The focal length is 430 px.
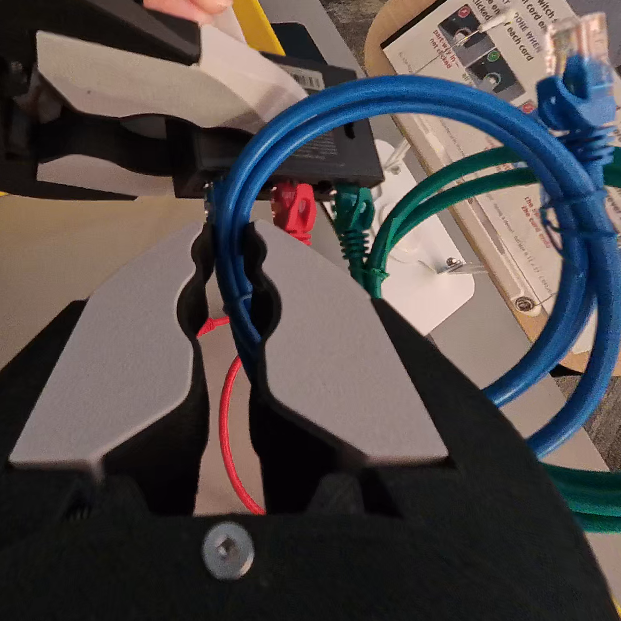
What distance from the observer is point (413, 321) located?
493 millimetres

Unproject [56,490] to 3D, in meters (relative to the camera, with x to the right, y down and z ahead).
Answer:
(-0.036, 0.025, 0.059)

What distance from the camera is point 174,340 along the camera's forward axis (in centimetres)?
8.3

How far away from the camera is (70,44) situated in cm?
8.9

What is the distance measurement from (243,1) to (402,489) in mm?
408

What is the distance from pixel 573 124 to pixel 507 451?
10.0 cm

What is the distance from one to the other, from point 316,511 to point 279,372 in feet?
0.080

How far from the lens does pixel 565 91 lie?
4.93 inches

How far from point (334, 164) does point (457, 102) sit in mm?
45

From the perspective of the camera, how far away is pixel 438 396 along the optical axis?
3.19 inches

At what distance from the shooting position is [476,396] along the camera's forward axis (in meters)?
0.082

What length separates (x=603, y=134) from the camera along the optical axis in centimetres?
12.7

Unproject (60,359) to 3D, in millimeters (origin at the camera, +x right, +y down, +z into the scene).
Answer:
(-47, 9, 75)

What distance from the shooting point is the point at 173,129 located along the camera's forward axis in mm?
140

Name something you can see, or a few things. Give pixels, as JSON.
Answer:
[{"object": "boxy black switch", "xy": [305, 145]}, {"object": "rubbery blue cord", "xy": [416, 92]}]
